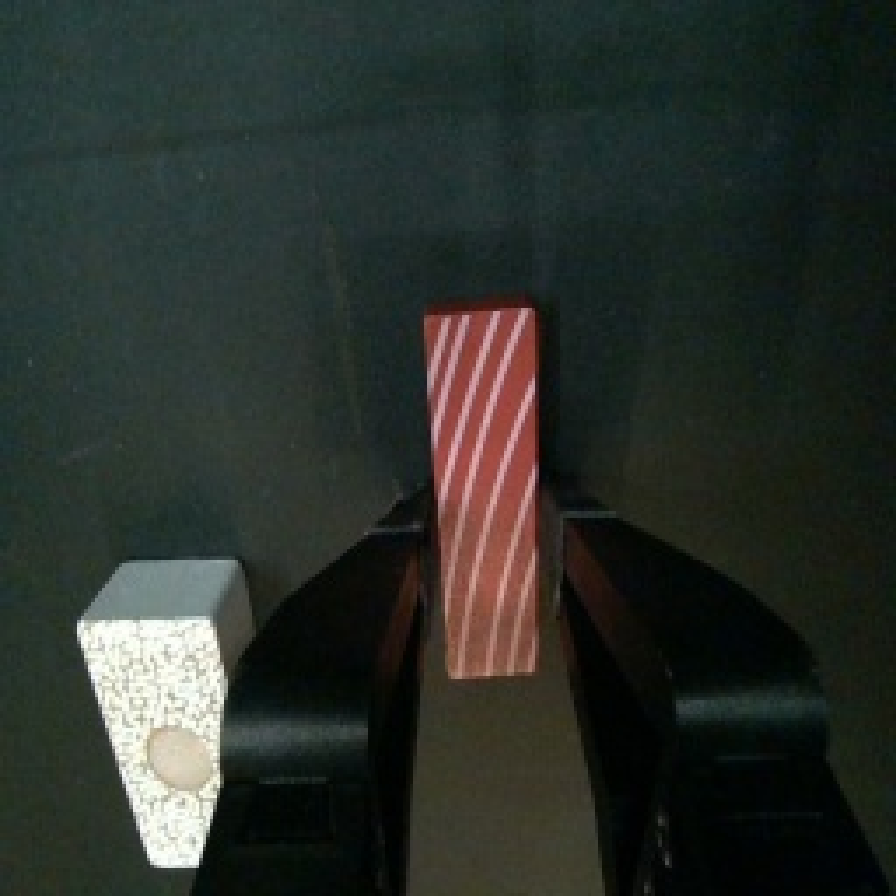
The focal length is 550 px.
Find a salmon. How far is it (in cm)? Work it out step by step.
Pixel: (484, 474)
Opposite edges: (435, 491), (537, 491)
Size in the image = 537 − 435 = 102 px
Real size ≈ 2.4 cm
Depth = focal length × real size ÷ size in the image = 550 × 2.4 ÷ 102 = 12.9 cm
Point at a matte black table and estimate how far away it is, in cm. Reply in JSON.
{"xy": [211, 215], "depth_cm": 12.2}
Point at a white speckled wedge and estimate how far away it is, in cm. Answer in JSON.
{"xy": [166, 684], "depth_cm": 13.6}
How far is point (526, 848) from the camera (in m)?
0.175
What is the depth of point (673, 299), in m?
0.118
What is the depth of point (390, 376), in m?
0.130
